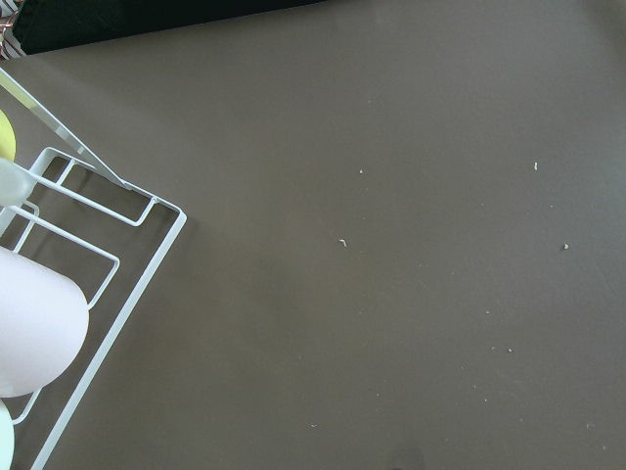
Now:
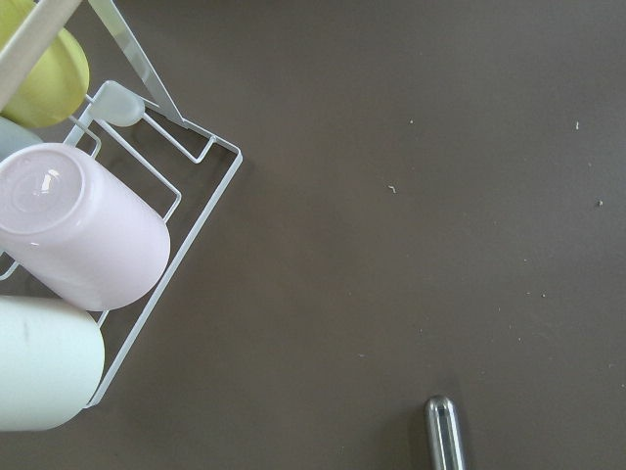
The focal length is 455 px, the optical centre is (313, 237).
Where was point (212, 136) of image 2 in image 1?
[153, 197]
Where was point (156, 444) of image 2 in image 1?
out of view
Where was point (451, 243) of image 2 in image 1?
[407, 297]
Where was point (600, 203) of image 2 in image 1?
[565, 246]
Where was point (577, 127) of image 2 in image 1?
[536, 168]
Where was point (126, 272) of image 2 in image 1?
[27, 357]
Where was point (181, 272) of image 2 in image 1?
[121, 341]
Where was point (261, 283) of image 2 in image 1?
[205, 349]
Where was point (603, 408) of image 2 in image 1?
out of view
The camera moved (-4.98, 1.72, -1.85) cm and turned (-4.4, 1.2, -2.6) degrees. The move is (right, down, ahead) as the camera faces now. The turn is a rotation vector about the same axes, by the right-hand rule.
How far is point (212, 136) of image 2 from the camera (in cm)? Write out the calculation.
Match in image 1: (153, 197)
Lens distortion: small
Without the rotation = (153, 197) rotated by (4.4, -1.2, 2.6) degrees = (143, 153)
Shift in x = 143 - 212 = -69 px
Pixels from centre = 143 - 313 = -170 px
Depth = (focal length * move right - pixels from centre * move ahead) / shift = (455 * (-4.98) - (-170) * (-1.85)) / (-69) = (-2265.9 - 314.5) / (-69) = -2580.4 / (-69) = 37.4 cm
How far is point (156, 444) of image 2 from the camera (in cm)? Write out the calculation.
Match in image 1: out of view, so can't triangulate
Estimated depth ~ 33.8 cm
